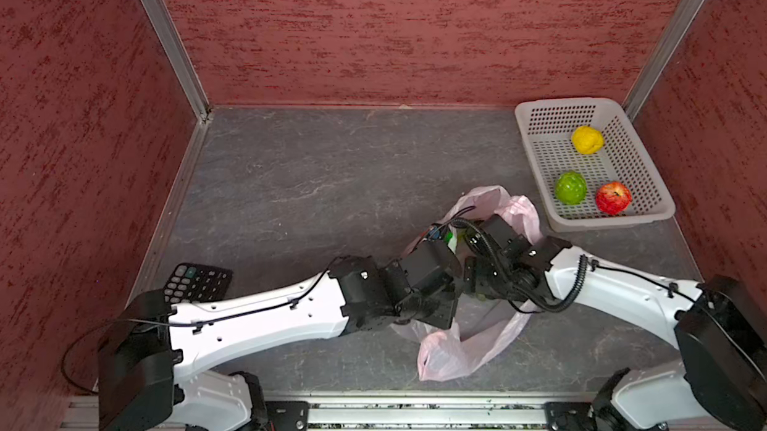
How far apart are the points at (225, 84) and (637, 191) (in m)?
1.070
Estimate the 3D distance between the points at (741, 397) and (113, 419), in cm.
60.0
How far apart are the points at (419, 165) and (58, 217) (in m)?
0.731
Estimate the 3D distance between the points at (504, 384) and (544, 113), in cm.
63.7
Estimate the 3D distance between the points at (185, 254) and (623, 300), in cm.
83.9
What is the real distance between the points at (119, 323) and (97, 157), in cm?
50.2
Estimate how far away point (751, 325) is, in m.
0.452
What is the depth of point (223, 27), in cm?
107.9
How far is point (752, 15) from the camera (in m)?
0.863
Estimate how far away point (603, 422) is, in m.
0.665
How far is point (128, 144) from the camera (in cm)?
93.4
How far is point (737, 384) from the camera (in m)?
0.433
